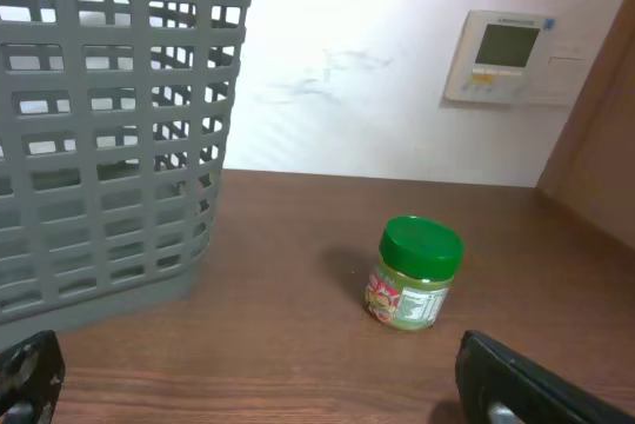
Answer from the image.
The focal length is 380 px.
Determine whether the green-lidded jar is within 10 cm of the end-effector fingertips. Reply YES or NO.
NO.

